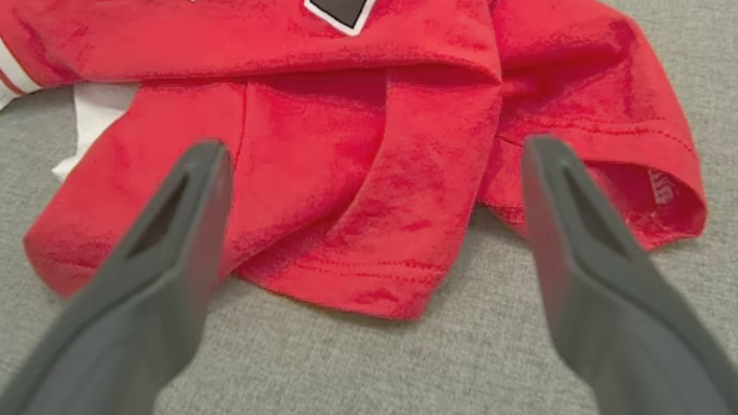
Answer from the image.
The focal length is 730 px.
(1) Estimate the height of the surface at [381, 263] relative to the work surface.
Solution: It's 1.8cm up.
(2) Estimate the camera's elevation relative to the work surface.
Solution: It's 21.1cm up.
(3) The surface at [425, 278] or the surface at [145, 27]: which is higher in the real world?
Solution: The surface at [145, 27] is higher.
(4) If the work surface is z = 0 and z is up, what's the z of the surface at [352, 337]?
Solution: Its height is 0.0cm.
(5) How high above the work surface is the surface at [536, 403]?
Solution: It's 0.0cm up.
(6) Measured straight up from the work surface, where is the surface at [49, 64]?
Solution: Its height is 3.0cm.
